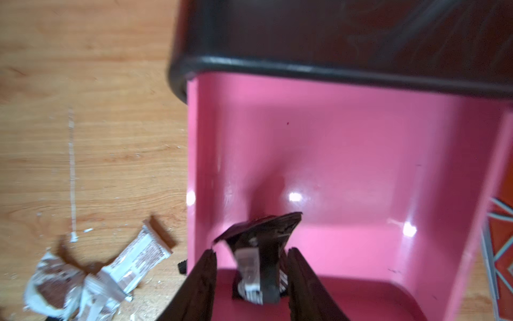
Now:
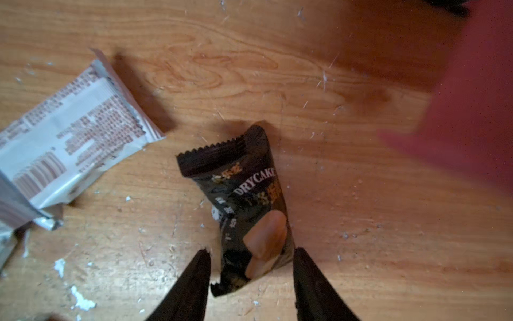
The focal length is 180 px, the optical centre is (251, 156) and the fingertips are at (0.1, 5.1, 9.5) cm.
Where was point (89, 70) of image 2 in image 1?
[142, 231]
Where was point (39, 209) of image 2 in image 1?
[127, 293]
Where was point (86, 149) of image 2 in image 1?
[143, 265]
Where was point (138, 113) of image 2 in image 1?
[161, 246]
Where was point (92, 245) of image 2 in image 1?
[145, 306]
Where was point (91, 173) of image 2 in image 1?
[144, 274]
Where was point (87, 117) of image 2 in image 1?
[142, 252]
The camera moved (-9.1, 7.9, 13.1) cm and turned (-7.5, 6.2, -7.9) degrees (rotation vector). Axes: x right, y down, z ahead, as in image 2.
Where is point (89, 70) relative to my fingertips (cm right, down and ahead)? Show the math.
In image 1: (142, 231)
Lens distortion: small, but non-square pixels can throw off triangulation
Depth ≈ 9.3 cm
Right of the camera ≈ -8.4 cm
Down from the camera ≈ -4.2 cm
Offset = (right, down, depth) − fingertips = (-8.4, -4.2, 9.3) − (0.1, 5.1, 9.5) = (-8.5, -9.3, -0.2) cm
Would the fingertips close on that exact spot? no
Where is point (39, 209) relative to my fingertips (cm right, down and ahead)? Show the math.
In image 1: (127, 293)
Lens distortion: small
Without the rotation = (127, 293) rotated by (7.5, -6.2, 7.9) degrees = (91, 250)
Shift in x = 91 − 39 = 52 px
Pixels from centre = 91 − 251 = -160 px
Depth = (focal length × move right − pixels from centre × move ahead) / shift = (180 × (-9.1) − (-160) × 13.1) / 52 = (-1638 − (-2096)) / 52 = 458 / 52 = 8.8 cm
Right of the camera ≈ -10.4 cm
Down from the camera ≈ 2.4 cm
Offset = (right, down, depth) − fingertips = (-10.4, 2.4, 8.8) − (0.1, 5.1, 9.5) = (-10.5, -2.7, -0.7) cm
Would the fingertips close on that exact spot? no
